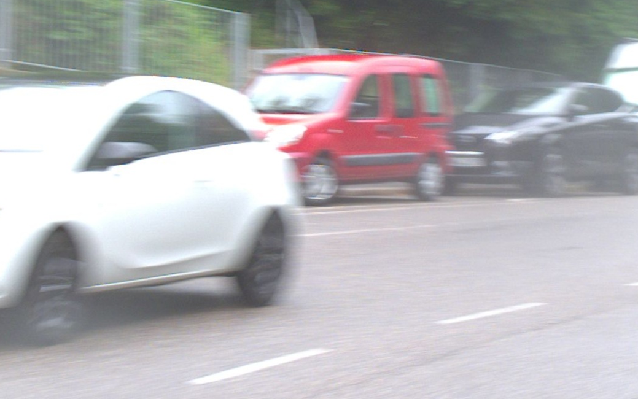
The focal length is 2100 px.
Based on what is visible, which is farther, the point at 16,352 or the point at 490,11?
the point at 490,11

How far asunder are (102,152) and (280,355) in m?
1.68

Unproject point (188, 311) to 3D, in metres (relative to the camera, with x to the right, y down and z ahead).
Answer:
(-0.79, 0.68, 12.77)

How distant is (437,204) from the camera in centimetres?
2299

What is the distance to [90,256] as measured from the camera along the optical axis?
1154 cm

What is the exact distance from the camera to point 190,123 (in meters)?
12.7

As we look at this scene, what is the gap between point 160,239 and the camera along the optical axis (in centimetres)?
1208

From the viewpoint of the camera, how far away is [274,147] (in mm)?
13349

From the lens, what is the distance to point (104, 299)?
11567mm

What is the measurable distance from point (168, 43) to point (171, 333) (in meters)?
16.8

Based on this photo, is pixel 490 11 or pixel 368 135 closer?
pixel 368 135

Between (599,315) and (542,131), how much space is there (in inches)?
590

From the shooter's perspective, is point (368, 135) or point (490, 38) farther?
point (490, 38)

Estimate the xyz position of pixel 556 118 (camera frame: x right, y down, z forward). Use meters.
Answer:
(3.13, -1.07, 28.01)

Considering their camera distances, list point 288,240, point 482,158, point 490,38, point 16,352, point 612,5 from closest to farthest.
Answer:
point 16,352 → point 288,240 → point 482,158 → point 490,38 → point 612,5

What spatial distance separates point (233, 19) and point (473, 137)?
1014cm

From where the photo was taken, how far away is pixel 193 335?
11633 mm

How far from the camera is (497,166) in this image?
2809 cm

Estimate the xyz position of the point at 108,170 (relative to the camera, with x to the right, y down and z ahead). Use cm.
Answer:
(-117, -16, 1171)

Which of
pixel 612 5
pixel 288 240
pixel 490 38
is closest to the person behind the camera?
pixel 288 240

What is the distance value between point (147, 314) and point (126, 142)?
1.11m

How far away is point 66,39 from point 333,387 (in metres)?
17.4

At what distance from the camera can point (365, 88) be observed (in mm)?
24345
